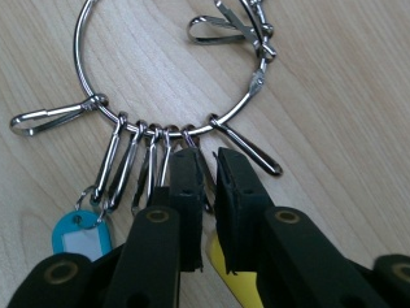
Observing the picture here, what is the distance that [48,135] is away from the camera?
0.110 meters

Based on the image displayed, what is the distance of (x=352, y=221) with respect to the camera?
0.425 ft

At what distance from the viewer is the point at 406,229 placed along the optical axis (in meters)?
0.133

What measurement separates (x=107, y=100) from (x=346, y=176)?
0.363 feet

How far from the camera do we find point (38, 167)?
0.108m

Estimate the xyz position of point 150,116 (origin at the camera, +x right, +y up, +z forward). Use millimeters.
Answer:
(-23, 16, 119)

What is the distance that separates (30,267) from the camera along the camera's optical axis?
0.103 meters

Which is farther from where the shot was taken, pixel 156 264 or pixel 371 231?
pixel 371 231

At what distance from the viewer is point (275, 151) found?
12.7 centimetres

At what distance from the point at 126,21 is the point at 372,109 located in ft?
0.394

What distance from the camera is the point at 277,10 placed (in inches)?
5.31

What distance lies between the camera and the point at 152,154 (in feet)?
0.383

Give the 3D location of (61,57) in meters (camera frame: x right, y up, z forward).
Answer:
(-0.061, 0.041, 0.115)

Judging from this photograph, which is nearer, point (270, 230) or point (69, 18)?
point (270, 230)

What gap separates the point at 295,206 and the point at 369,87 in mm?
67

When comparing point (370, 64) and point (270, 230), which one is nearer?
point (270, 230)

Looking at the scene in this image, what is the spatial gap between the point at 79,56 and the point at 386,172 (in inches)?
5.73
